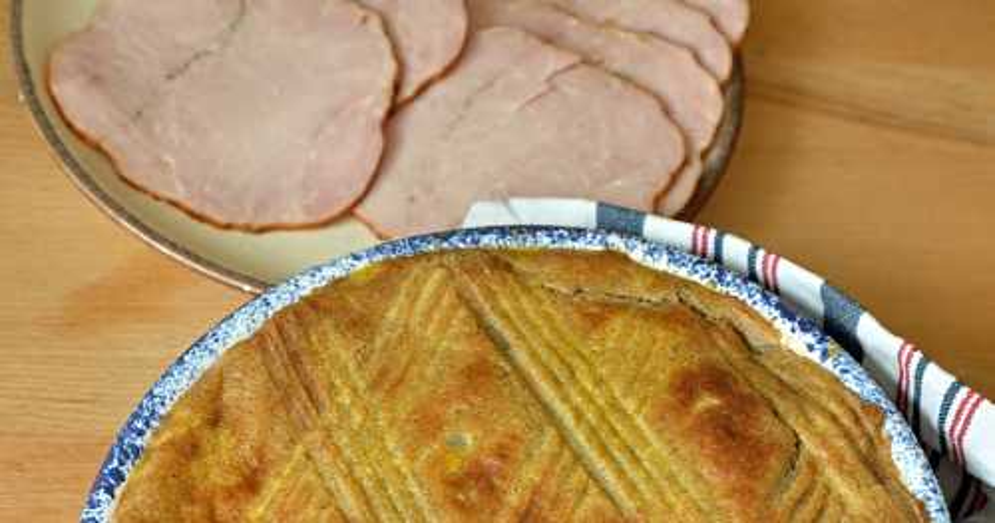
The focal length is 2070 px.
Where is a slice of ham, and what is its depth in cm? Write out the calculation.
Location: (520, 136)
Endpoints: (385, 160), (663, 116)
Apparent size = √((663 - 385)² + (160 - 116)²) = 281 px
Physical size ≈ 9.3 cm
Depth = focal length · physical size / apparent size = 2070 · 9.3 / 281 = 68.5 cm
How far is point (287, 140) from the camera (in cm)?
68.2
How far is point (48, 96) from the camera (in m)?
0.687
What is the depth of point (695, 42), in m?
0.716
